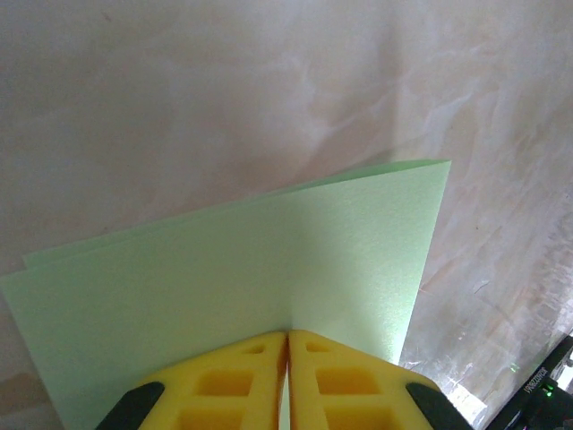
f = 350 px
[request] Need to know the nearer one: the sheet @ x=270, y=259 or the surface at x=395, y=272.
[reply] sheet @ x=270, y=259
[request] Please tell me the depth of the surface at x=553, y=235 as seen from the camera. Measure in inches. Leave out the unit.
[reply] 8.3
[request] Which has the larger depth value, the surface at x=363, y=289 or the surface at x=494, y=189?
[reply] surface at x=494, y=189
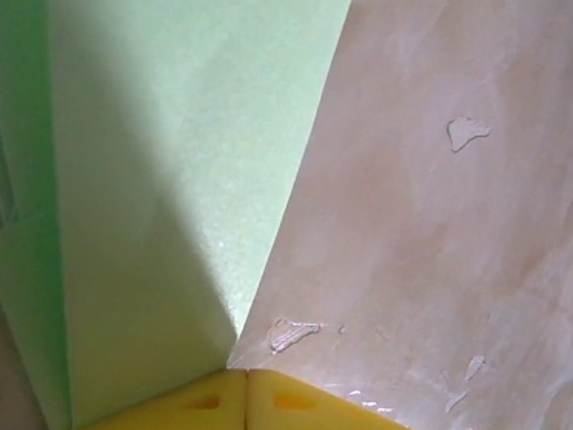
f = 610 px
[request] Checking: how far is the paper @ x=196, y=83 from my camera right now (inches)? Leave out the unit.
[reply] 2.8
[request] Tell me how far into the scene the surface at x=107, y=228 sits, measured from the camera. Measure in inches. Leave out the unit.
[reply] 2.7
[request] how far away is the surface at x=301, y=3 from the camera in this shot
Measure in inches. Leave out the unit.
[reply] 3.1
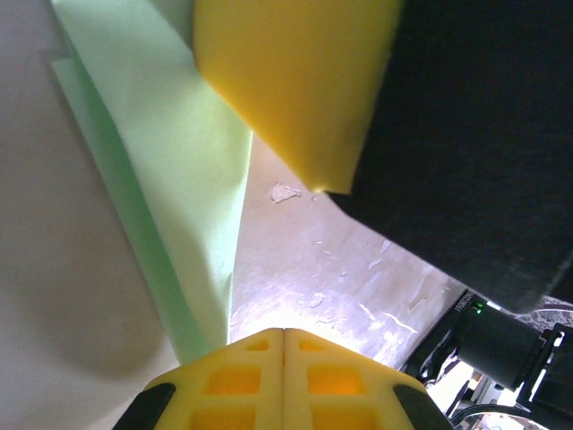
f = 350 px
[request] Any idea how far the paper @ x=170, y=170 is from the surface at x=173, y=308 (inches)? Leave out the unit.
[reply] 1.3
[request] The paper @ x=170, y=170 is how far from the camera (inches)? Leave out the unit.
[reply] 2.7
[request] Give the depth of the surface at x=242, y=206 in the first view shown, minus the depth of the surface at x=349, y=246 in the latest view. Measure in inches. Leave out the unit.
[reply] -2.7
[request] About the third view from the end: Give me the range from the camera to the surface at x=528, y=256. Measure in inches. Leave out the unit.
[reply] 7.7
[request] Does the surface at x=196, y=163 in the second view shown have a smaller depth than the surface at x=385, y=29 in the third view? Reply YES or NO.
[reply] NO
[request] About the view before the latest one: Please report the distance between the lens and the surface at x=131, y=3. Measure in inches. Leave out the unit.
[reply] 2.4
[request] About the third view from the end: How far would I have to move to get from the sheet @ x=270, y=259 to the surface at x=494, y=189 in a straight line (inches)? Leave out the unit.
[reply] 4.2
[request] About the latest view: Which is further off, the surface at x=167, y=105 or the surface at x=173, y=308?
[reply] surface at x=173, y=308
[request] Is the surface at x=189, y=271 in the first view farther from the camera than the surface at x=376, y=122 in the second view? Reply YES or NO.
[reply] NO
